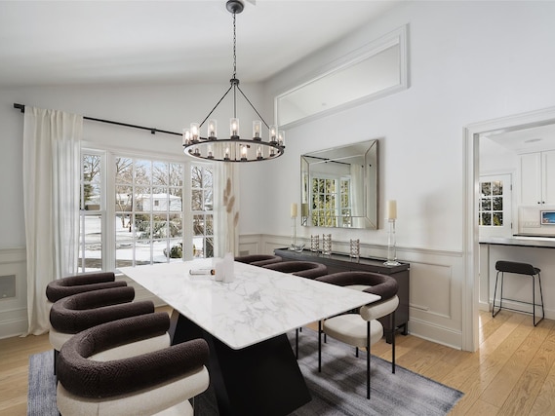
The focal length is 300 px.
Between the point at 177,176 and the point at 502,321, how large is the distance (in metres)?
4.55

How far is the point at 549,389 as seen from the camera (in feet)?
7.04

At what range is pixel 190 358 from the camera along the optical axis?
123 cm

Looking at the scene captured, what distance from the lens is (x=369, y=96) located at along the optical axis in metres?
3.52

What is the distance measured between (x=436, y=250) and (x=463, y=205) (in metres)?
0.51

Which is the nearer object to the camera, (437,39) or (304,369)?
(304,369)

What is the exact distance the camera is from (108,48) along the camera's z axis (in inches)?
111

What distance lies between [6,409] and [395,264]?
3272mm

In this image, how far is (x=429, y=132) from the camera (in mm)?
3047

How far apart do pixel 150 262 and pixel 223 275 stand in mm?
2233

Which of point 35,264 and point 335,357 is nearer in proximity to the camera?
point 335,357

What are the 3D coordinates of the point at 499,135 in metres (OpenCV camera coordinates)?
(3.24, -1.05, 4.38)

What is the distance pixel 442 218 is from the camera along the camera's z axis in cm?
295

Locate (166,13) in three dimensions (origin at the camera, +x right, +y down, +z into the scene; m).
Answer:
(-0.95, -1.66, 2.54)

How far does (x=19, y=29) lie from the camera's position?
2.20 metres

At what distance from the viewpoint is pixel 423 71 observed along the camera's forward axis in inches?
122

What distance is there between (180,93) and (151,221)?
191cm

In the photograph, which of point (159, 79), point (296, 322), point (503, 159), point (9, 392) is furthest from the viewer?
point (503, 159)

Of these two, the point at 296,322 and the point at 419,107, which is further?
the point at 419,107

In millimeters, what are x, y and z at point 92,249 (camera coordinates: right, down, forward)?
(-2325, 527, 3728)

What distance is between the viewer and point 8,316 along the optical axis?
123 inches

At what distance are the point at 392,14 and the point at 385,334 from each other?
11.3ft

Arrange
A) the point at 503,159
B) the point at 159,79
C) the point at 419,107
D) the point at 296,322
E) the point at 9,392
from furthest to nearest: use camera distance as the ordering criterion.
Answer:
1. the point at 503,159
2. the point at 159,79
3. the point at 419,107
4. the point at 9,392
5. the point at 296,322
